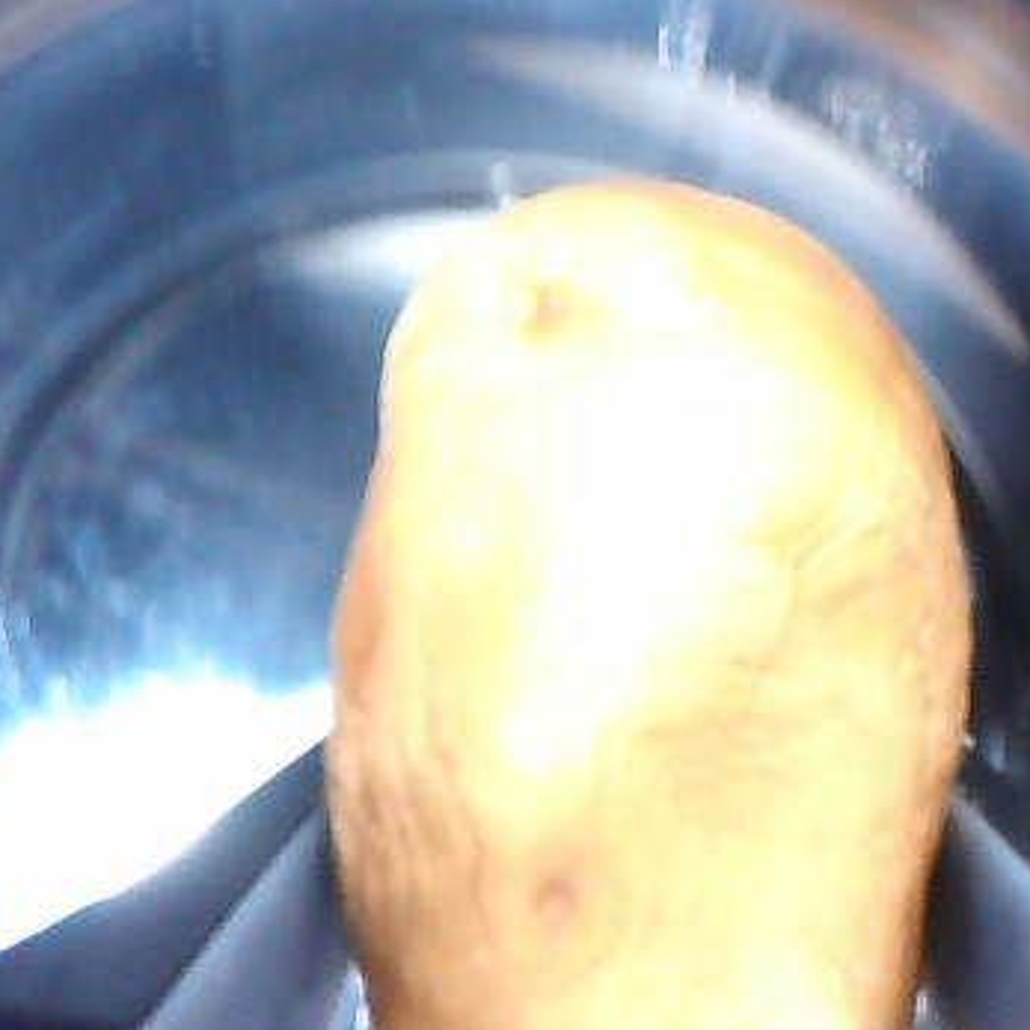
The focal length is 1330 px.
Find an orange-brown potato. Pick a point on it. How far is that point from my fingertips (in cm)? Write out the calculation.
Where the fingertips would meet: pixel (654, 752), depth ≈ 13.4 cm
Orange-brown potato: pixel (645, 678), depth ≈ 8.5 cm
Forward = object depth − fingertip depth = 8.5 − 13.4 = -4.9 cm
Right of the fingertips ≈ -0.1 cm
Down from the fingertips ≈ -1.4 cm
Straight-line distance = √(forward² + right² + down²) = √((-4.9)² + (-0.1)² + (-1.4)²) = 5.1 cm
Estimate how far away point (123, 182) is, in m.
0.16
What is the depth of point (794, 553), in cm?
9.0
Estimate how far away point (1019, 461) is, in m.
0.17
